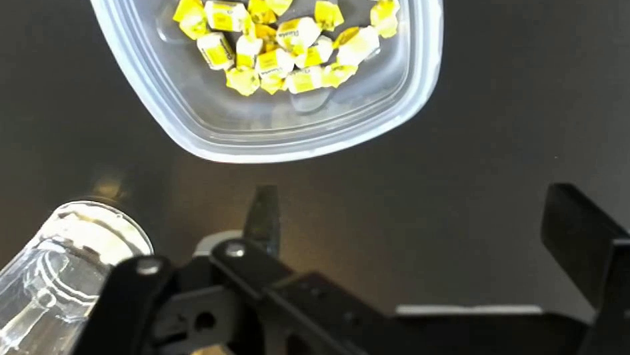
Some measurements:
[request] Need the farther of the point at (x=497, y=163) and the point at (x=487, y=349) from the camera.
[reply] That's the point at (x=497, y=163).
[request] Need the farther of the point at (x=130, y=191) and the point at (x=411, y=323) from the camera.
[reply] That's the point at (x=130, y=191).
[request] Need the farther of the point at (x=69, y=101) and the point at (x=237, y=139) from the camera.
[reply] That's the point at (x=69, y=101).
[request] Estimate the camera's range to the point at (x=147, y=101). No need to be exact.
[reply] 27 cm or so.
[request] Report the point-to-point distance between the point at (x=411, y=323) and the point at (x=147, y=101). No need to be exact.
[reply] My estimate is 23 cm.
